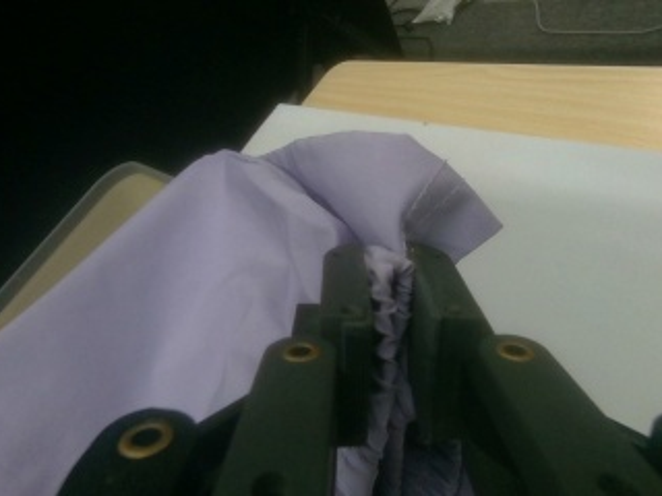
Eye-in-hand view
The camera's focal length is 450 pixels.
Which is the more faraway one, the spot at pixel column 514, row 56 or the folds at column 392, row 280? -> The spot at pixel column 514, row 56
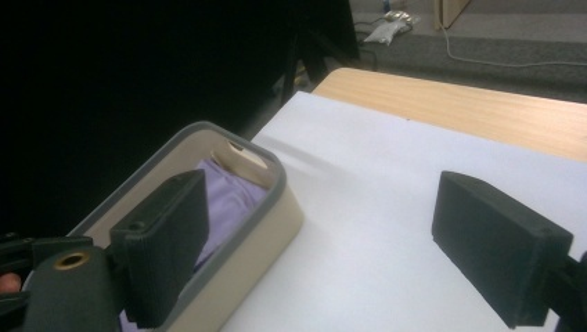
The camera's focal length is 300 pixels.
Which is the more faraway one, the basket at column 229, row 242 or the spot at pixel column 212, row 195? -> The spot at pixel column 212, row 195
